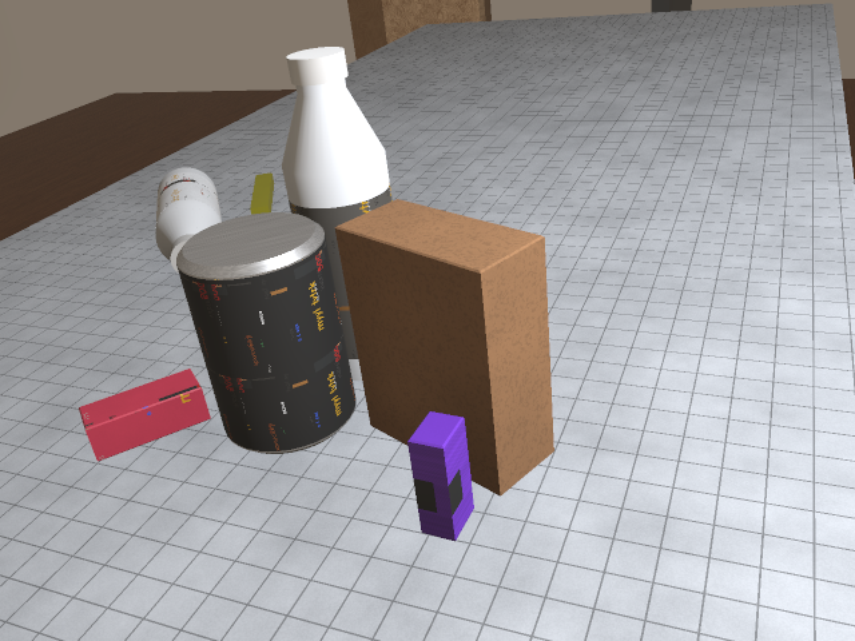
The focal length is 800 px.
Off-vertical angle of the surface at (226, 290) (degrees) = 0
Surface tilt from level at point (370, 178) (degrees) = 90
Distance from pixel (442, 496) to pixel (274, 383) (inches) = 4.3
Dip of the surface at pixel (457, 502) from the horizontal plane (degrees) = 90
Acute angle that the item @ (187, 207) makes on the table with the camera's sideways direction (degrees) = 74
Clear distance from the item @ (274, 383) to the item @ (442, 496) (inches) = 3.1
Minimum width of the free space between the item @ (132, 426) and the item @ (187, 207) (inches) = 6.2
